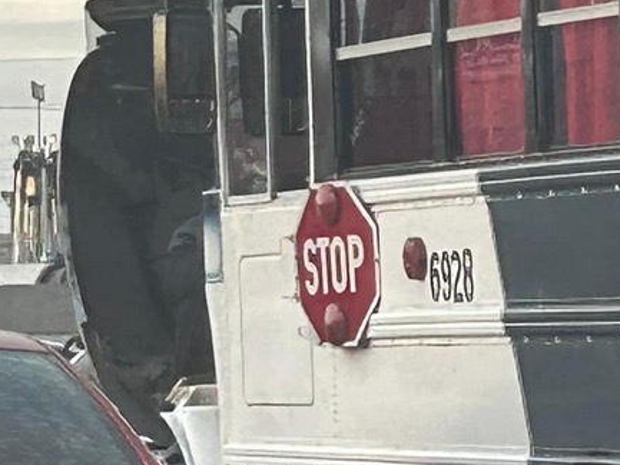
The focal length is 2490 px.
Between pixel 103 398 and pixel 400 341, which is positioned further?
pixel 400 341

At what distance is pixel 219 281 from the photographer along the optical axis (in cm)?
924

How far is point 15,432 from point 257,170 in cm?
277

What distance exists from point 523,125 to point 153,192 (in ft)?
16.6

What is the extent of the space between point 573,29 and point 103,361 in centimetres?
503

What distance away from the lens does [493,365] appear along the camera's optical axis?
25.3 feet

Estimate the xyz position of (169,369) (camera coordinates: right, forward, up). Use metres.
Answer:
(-0.67, 11.95, -0.66)

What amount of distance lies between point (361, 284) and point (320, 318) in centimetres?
27

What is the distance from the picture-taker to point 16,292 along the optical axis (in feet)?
176

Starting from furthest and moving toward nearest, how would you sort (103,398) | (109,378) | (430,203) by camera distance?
1. (109,378)
2. (430,203)
3. (103,398)

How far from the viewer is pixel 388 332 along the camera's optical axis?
8150mm

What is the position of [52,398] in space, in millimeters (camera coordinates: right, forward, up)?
(-681, 6609, -439)

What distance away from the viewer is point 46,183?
54716 millimetres

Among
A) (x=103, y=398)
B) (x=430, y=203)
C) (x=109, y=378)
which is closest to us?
(x=103, y=398)

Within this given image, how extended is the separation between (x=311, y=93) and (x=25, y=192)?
217 ft

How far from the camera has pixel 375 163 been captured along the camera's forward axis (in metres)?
8.28

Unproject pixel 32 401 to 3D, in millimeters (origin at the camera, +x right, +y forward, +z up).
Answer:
(-728, 6559, -443)

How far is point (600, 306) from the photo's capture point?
729 centimetres

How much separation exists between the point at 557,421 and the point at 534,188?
0.71 meters

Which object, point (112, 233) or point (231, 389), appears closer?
point (231, 389)

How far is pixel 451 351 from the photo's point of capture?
788cm

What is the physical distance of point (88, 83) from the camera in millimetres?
12444

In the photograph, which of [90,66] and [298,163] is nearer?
[298,163]
